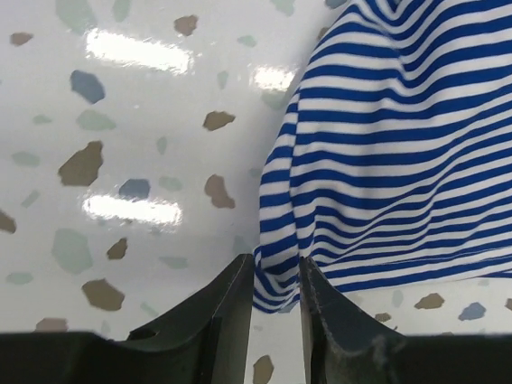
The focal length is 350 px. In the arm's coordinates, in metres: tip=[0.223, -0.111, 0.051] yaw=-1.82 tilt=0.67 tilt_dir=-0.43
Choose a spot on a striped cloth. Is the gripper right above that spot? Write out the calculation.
Striped cloth: at (422, 162)
Spot straight below the gripper: (275, 263)
Gap right in the picture ≈ 0.061 m
Gap up in the picture ≈ 0.042 m
Picture right, in the arm's axes = (cos(yaw), sin(yaw)) = (cos(-1.82), sin(-1.82)) = (-0.247, -0.969)
Picture up, in the arm's axes = (-sin(yaw), cos(yaw)) = (0.969, -0.247)
Move = gap right × picture right + gap up × picture up = 0.061 × (-0.247, -0.969) + 0.042 × (0.969, -0.247) = (0.026, -0.069) m
New position = tip + move = (0.223, -0.111) + (0.026, -0.069) = (0.249, -0.180) m
Length of the move = √(0.026² + (-0.069)²) = 0.074 m
Lined up (within 0.02 m)? 0.074 ≥ 0.02, so no
